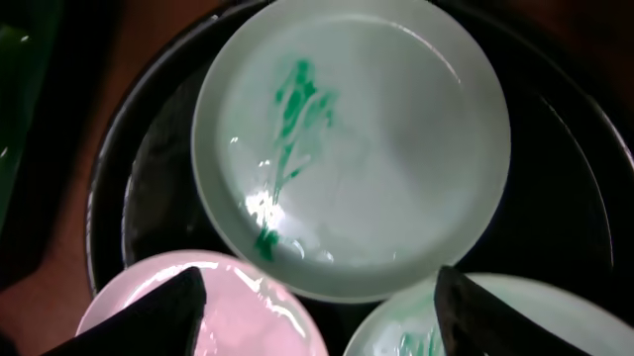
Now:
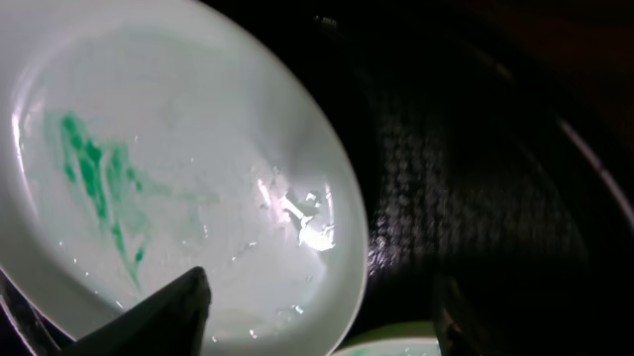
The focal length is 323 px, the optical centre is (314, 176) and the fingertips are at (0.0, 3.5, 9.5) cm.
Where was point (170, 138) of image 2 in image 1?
[375, 101]
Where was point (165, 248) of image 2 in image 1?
[322, 173]
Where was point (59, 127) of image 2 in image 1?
[294, 65]
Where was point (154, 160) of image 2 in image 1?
[353, 111]
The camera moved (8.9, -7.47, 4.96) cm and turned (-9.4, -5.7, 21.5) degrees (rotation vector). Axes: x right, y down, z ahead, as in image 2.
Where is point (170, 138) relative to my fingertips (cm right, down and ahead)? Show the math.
Same point in image 1: (375, 101)
Lens distortion: small
Without the rotation = (375, 101) rotated by (9.4, 5.7, -21.5) degrees = (368, 16)
Parallax in x = 368 - 170 = 198 px
Pixels from centre = 368 - 314 = 54 px
Depth = (focal length * move right - pixels from centre * move ahead) / parallax = (323 * 8.9 - 54 * 4.96) / 198 = (2874.7 - 267.84) / 198 = 2606.86 / 198 = 13.2 cm
Right of the camera = (x - centre x) * depth / focal length = (170 - 314) * 13.2 / 323 = -5.9 cm
Down from the camera = (y - centre y) * depth / focal length = (138 - 176) * 13.2 / 323 = -1.6 cm
Offset = (right, down, depth) - fingertips = (-5.9, -1.6, 13.2) - (0.0, 3.5, 9.5) = (-5.9, -5.1, 3.7) cm
Between the fingers? no
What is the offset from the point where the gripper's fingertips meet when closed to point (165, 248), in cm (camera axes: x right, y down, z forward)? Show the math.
Same point in image 1: (322, 173)
Lens distortion: small
Without the rotation = (322, 173) rotated by (9.4, 5.7, -21.5) degrees = (342, 112)
Parallax in x = 342 - 165 = 177 px
Pixels from centre = 342 - 314 = 28 px
Depth = (focal length * move right - pixels from centre * move ahead) / parallax = (323 * 8.9 - 28 * 4.96) / 177 = (2874.7 - 138.88) / 177 = 2735.82 / 177 = 15.5 cm
Right of the camera = (x - centre x) * depth / focal length = (165 - 314) * 15.5 / 323 = -7.2 cm
Down from the camera = (y - centre y) * depth / focal length = (248 - 176) * 15.5 / 323 = 3.5 cm
Offset = (right, down, depth) - fingertips = (-7.2, 3.5, 15.5) - (0.0, 3.5, 9.5) = (-7.2, 0.0, 6.0) cm
Between the fingers? no
